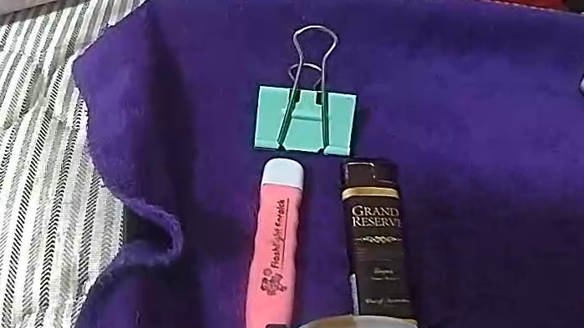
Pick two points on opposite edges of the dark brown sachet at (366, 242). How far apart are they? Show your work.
True size ≈ 2.2 cm
Edge pixels: (347, 245), (403, 237)
Apparent size = √((403 - 347)² + (245 - 237)²) = 57 px
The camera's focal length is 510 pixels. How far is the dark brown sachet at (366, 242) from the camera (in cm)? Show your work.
Depth = focal length · true size / apparent size = 510 · 2.2 / 57 = 19.7 cm
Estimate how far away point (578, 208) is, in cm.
23.5
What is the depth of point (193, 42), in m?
0.217
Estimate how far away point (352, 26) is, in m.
0.243
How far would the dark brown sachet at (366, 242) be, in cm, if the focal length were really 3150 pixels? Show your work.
Depth = focal length · true size / apparent size = 3150 · 2.2 / 57 = 121.6 cm
